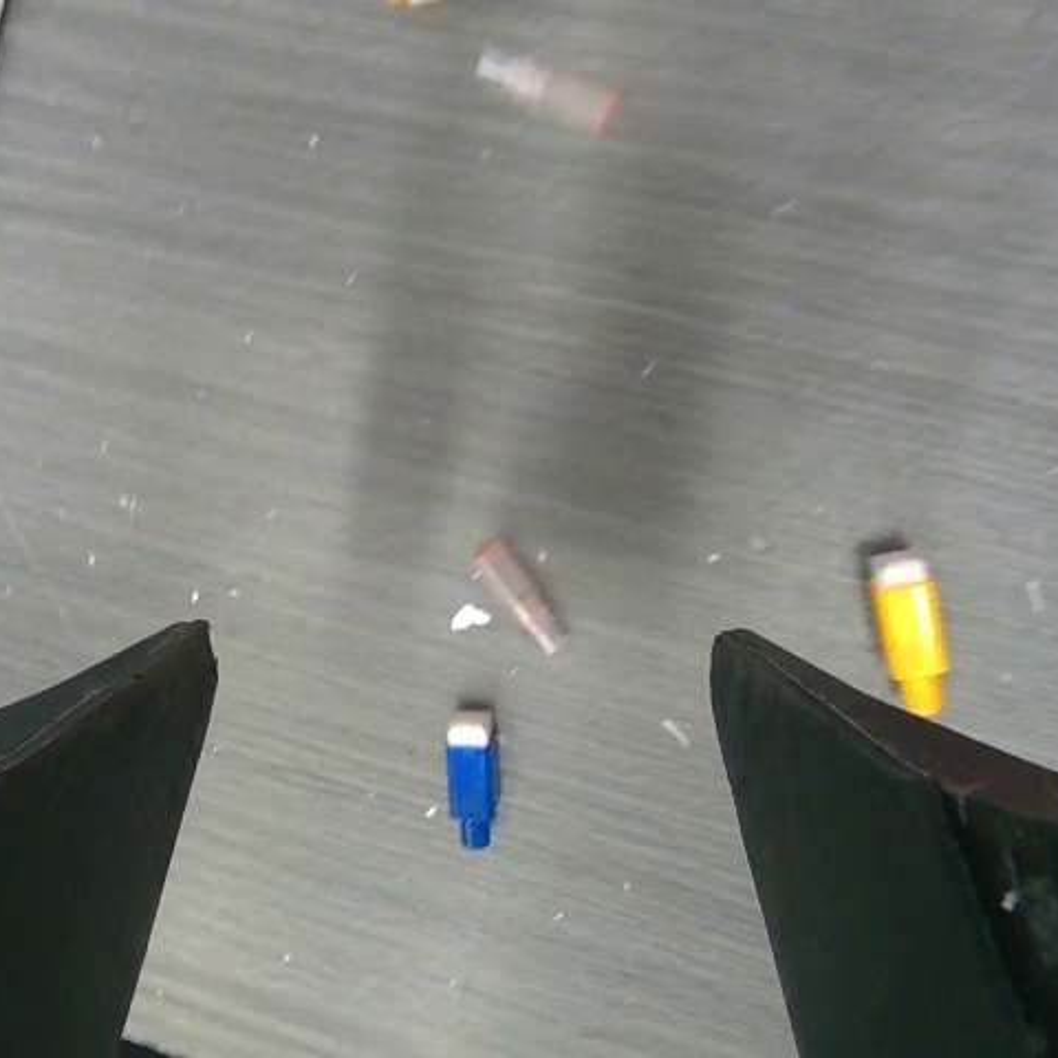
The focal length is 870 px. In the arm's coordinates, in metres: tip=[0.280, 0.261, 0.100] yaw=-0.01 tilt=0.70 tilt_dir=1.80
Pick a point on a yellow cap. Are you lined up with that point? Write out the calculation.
Yellow cap: pixel (926, 688)
Where the gripper would land if it went straight down: (528, 543)
Offset right in the image ≈ 0.101 m
Offset up in the image ≈ -0.031 m
Image right, in the arm's axes = (cos(yaw), sin(yaw)) = (cos(-0.01), sin(-0.01)) = (1.000, -0.010)
Image up, in the arm's axes = (-sin(yaw), cos(yaw)) = (0.010, 1.000)
Move = offset right · image right + offset up · image up = 0.101 · (1.000, -0.010) + (-0.031) · (0.010, 1.000) = (0.101, -0.032) m
New position = tip + move = (0.280, 0.261) + (0.101, -0.032) = (0.381, 0.229) m
Distance to move = √(0.101² + (-0.032)²) = 0.106 m
Lined up (within 0.02 m)? 0.106 ≥ 0.02, so no
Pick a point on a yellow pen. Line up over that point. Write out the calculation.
Yellow pen: pixel (902, 578)
Where the gripper would land if it went straight down: (528, 543)
Offset right in the image ≈ 0.093 m
Offset up in the image ≈ -0.003 m
Image right, in the arm's axes = (cos(yaw), sin(yaw)) = (cos(-0.01), sin(-0.01)) = (1.000, -0.010)
Image up, in the arm's axes = (-sin(yaw), cos(yaw)) = (0.010, 1.000)
Move = offset right · image right + offset up · image up = 0.093 · (1.000, -0.010) + (-0.003) · (0.010, 1.000) = (0.093, -0.004) m
New position = tip + move = (0.280, 0.261) + (0.093, -0.004) = (0.373, 0.257) m
Distance to move = √(0.093² + (-0.004)²) = 0.093 m
Lined up before moving (within 0.02 m)? 0.093 ≥ 0.02, so no
